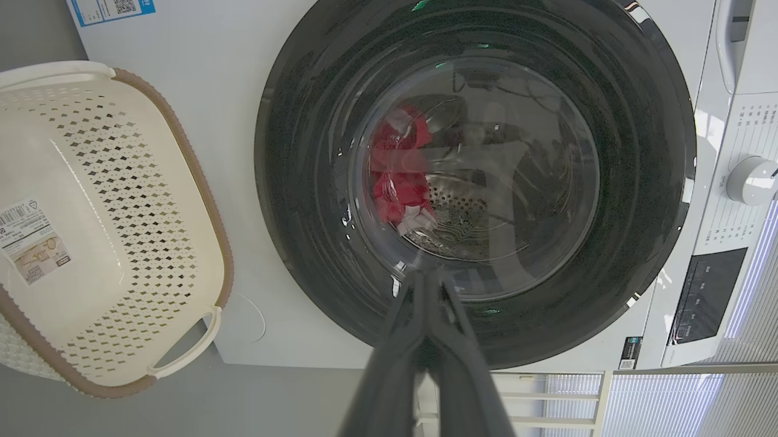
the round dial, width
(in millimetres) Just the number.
51
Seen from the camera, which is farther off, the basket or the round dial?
basket
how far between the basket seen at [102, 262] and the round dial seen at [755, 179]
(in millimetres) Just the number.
734
